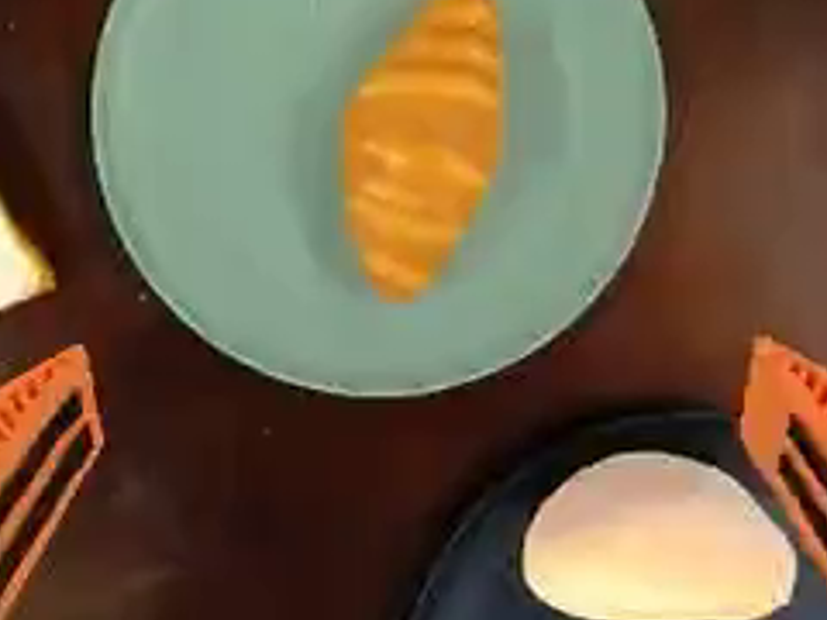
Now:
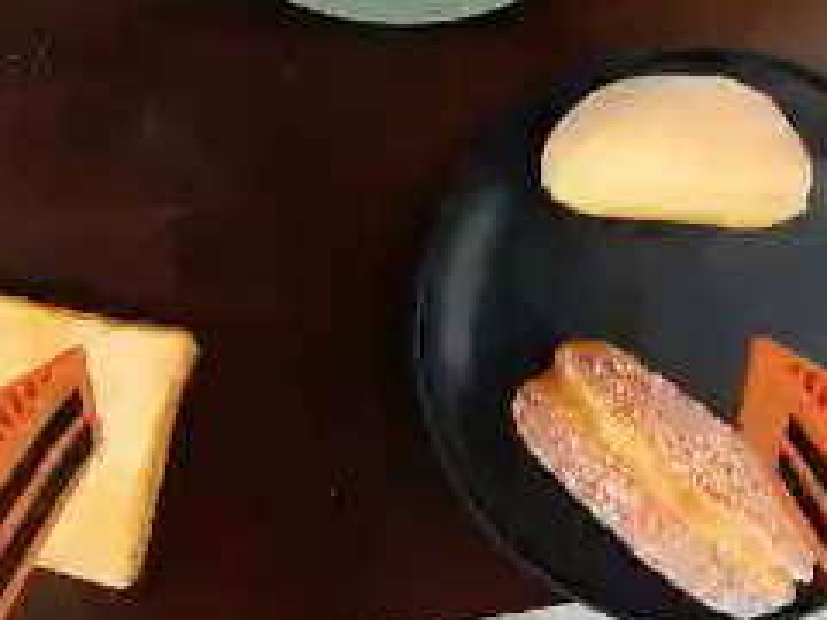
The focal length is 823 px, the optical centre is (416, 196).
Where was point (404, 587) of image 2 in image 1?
out of view
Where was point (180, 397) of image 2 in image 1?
out of view
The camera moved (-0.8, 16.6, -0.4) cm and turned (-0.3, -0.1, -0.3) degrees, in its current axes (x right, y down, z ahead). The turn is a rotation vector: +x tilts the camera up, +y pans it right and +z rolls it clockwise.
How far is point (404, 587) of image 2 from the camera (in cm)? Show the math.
Match in image 1: out of view, so can't triangulate
Depth by eye ~ 37.6 cm
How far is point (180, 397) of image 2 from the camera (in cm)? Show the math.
Match in image 1: out of view, so can't triangulate
Depth by eye ~ 37.6 cm
